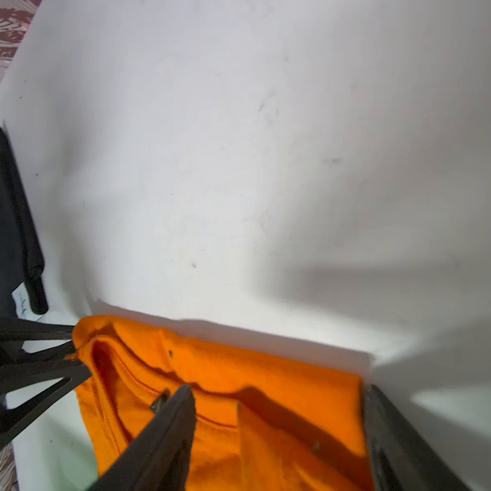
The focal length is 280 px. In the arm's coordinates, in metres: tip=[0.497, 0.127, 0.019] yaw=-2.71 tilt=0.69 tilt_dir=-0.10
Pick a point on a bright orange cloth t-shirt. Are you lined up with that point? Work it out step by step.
Bright orange cloth t-shirt: at (280, 420)
Going straight down, the gripper lands at: (295, 385)
Error right in the picture: about -0.006 m
Error up in the picture: about -0.016 m
Picture right, in the arm's axes = (cos(yaw), sin(yaw)) = (cos(-2.71), sin(-2.71)) = (-0.908, -0.418)
Picture up, in the arm's axes = (-sin(yaw), cos(yaw)) = (0.418, -0.908)
Move = error right * picture right + error up * picture up = -0.006 * (-0.908, -0.418) + (-0.016) * (0.418, -0.908) = (-0.001, 0.017) m
Goal = tip + move = (0.497, 0.127) + (-0.001, 0.017) = (0.496, 0.144) m
Length of the move = sqrt((-0.001)^2 + 0.017^2) = 0.017 m
Lined up (within 0.02 m)? 0.017 < 0.02, so yes
